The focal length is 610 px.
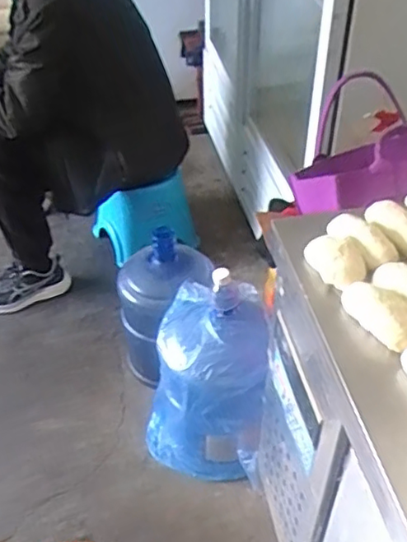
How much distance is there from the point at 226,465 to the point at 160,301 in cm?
42.3

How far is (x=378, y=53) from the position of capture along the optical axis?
4.374 ft

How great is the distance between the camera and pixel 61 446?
150.6 centimetres

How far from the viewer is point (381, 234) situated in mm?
789

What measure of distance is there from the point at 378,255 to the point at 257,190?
4.285 ft

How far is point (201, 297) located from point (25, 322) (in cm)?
74.3

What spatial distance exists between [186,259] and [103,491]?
1.961 ft

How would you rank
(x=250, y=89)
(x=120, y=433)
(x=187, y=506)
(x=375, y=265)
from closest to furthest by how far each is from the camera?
(x=375, y=265) → (x=187, y=506) → (x=120, y=433) → (x=250, y=89)

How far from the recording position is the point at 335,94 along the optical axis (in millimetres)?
1327

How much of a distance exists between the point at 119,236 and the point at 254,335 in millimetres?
1098

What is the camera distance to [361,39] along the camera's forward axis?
4.227 ft

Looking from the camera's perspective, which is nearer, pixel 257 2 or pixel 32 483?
pixel 32 483

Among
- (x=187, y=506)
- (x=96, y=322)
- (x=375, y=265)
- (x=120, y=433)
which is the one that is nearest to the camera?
(x=375, y=265)

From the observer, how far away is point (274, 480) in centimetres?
109.3

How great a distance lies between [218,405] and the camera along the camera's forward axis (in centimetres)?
123.0

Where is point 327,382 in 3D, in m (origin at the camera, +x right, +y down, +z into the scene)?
(0.152, 0.138, 0.750)

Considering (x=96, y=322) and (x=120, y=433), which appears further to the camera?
(x=96, y=322)

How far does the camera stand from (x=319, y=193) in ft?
3.289

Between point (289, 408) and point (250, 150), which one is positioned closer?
point (289, 408)

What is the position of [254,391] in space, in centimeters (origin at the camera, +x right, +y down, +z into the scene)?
(10.2, 24.0, 120.6)

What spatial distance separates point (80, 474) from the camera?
1456 mm

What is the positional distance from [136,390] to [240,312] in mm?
519

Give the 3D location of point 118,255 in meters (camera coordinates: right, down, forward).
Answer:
(-0.315, -0.057, 2.245)
